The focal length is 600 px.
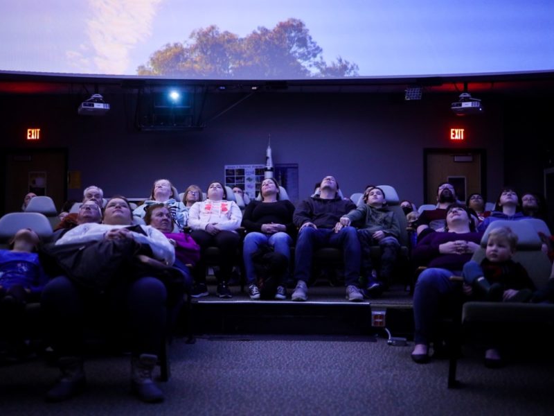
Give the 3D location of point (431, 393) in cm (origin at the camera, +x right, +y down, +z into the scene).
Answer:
(73, 88, 288)

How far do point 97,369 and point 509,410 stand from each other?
210 cm

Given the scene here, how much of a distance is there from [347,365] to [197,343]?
3.51 feet

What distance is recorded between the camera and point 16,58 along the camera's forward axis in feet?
24.2

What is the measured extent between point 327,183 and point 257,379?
2.60 m

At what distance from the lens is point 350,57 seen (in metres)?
7.56

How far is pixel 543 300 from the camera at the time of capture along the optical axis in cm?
302

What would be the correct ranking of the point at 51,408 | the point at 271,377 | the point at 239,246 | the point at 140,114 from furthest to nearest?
the point at 140,114 > the point at 239,246 > the point at 271,377 > the point at 51,408

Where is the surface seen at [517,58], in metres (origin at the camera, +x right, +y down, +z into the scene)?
(2.94, -1.82, 7.39)

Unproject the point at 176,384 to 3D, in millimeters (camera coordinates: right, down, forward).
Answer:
(-502, 879, 3006)

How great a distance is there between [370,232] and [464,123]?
499 cm

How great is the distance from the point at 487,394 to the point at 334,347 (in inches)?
45.4

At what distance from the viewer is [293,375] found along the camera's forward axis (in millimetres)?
3167

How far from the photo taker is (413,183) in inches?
361

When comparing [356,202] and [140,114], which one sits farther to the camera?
[140,114]

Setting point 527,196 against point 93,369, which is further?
point 527,196

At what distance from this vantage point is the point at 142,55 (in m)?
7.66

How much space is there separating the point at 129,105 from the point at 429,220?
5571 millimetres

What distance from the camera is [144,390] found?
2705 mm

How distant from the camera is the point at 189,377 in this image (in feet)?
10.3

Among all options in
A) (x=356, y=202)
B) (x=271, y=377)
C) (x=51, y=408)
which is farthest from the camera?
(x=356, y=202)

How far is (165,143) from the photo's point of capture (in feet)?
30.2
